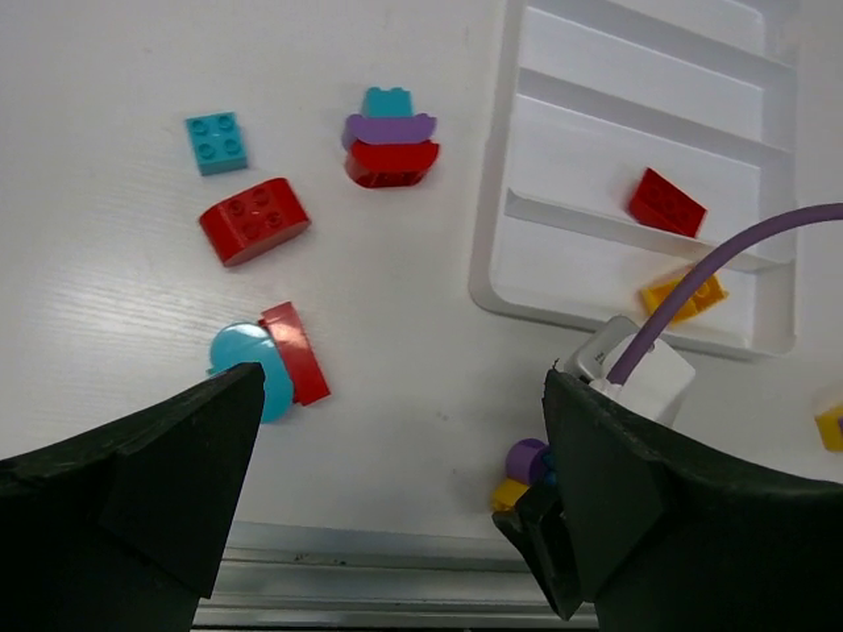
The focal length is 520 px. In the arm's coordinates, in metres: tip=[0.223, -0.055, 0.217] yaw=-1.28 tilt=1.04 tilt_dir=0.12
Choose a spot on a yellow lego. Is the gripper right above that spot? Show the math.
Yellow lego: pixel (507, 487)
Where the gripper would land: (329, 383)
Gap right in the picture ≈ 0.119 m
Gap up in the picture ≈ -0.070 m
Picture right, in the arm's axes = (cos(yaw), sin(yaw)) = (cos(-1.28), sin(-1.28)) = (0.287, -0.958)
Picture up, in the arm's axes = (-sin(yaw), cos(yaw)) = (0.958, 0.287)
Move = gap right · picture right + gap up · picture up = 0.119 · (0.287, -0.958) + (-0.070) · (0.958, 0.287) = (-0.033, -0.134) m
New position = tip + move = (0.223, -0.055) + (-0.033, -0.134) = (0.190, -0.189) m
Distance to move = √((-0.033)² + (-0.134)²) = 0.138 m
Lined up (within 0.02 m)? 0.138 ≥ 0.02, so no
